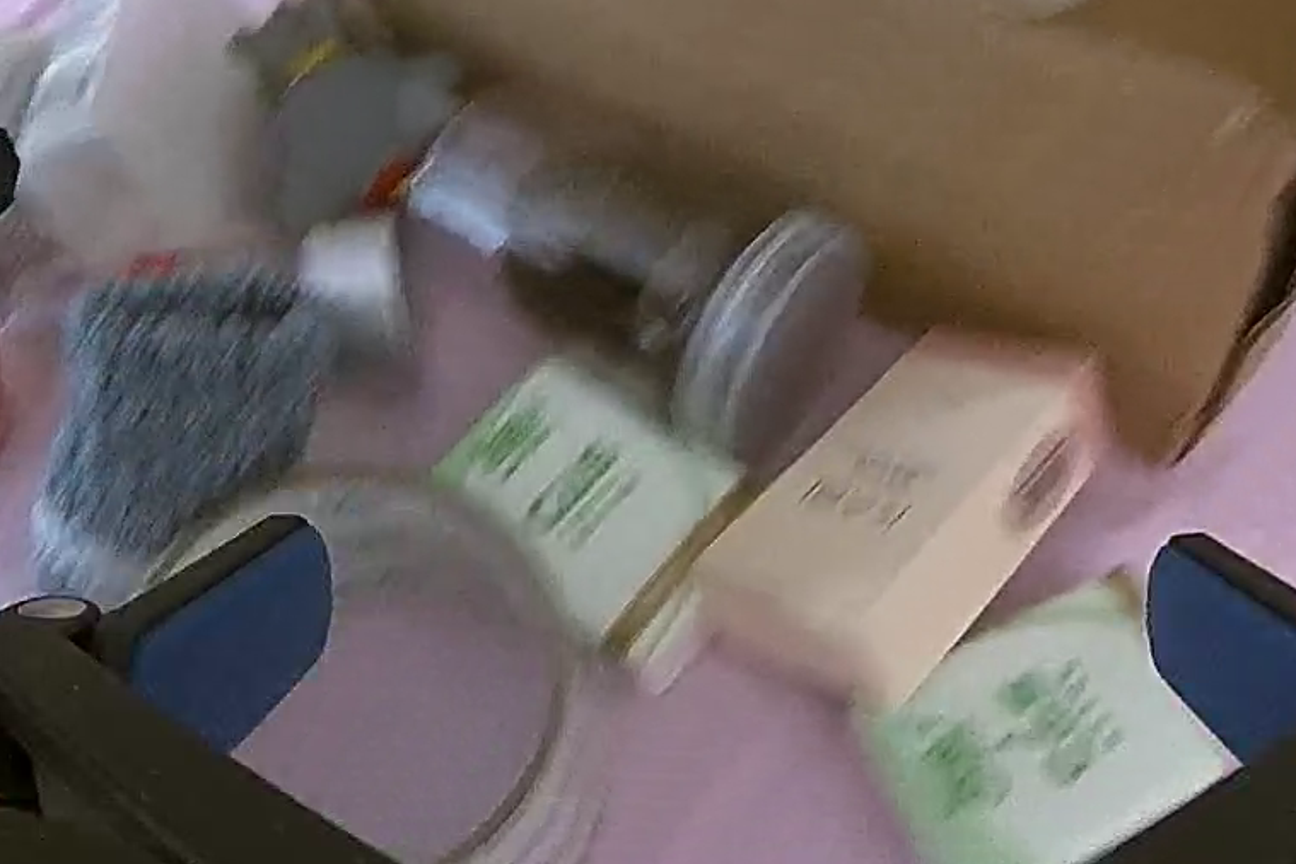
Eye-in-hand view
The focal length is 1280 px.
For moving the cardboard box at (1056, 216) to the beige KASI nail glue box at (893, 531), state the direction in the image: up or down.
down
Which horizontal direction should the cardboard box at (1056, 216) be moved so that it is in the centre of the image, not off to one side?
left
